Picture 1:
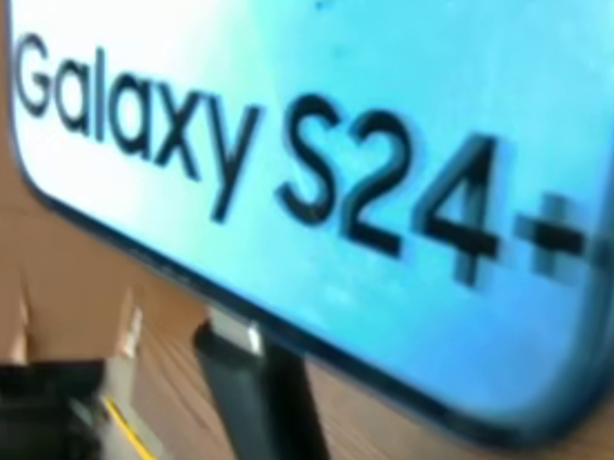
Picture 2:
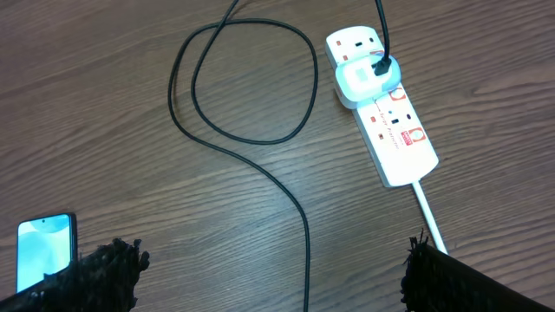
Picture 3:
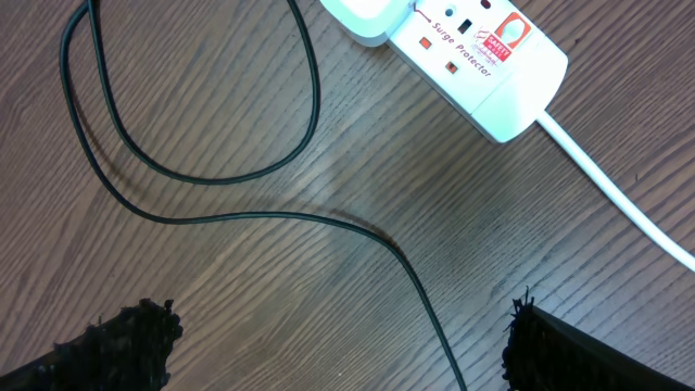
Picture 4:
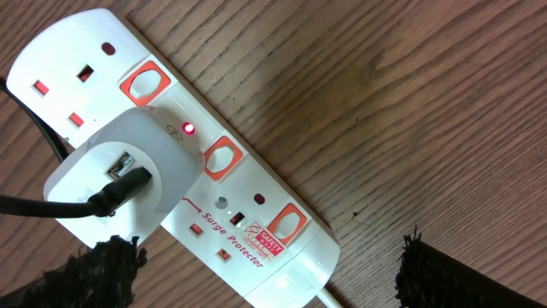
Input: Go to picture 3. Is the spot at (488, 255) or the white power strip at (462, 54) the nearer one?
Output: white power strip at (462, 54)
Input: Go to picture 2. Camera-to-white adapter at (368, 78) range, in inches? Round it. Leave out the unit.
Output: 12
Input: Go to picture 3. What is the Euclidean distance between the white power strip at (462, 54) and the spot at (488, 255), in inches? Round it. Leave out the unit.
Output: 6
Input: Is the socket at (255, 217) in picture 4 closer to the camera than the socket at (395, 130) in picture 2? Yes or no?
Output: yes
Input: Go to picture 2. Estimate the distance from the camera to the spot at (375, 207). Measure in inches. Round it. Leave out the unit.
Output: 13
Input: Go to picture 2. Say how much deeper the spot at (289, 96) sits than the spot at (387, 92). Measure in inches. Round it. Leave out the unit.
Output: 2
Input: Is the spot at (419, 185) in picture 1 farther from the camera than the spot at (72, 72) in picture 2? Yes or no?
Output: no
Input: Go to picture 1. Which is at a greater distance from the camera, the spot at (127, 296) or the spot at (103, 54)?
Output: spot at (127, 296)
